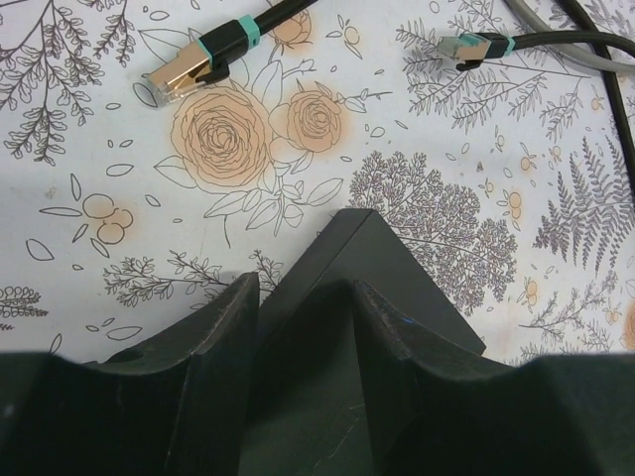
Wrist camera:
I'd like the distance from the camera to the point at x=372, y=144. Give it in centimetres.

18.2 cm.

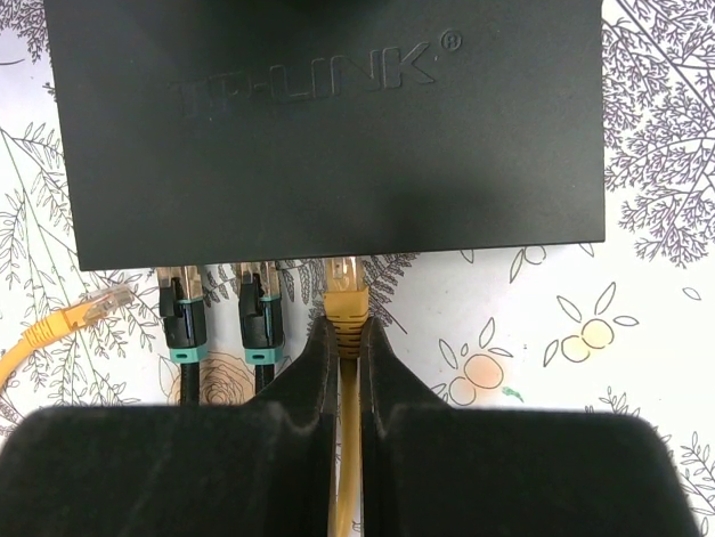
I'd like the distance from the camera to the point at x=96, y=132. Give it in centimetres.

13.6 cm.

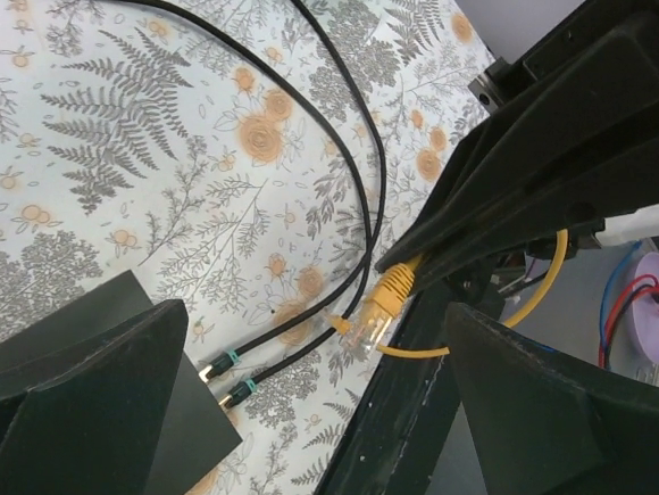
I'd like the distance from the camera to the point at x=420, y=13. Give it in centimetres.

56.2 cm.

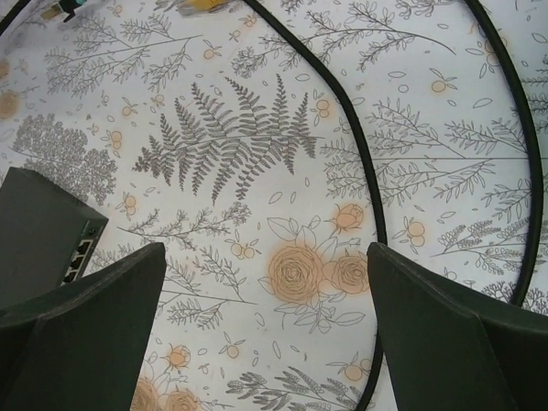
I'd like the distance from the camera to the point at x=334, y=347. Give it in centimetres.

25.1 cm.

